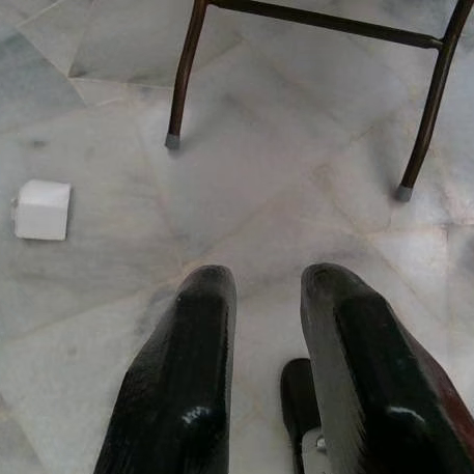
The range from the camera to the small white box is 73.4 cm.
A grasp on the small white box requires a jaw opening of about 9.7 cm.
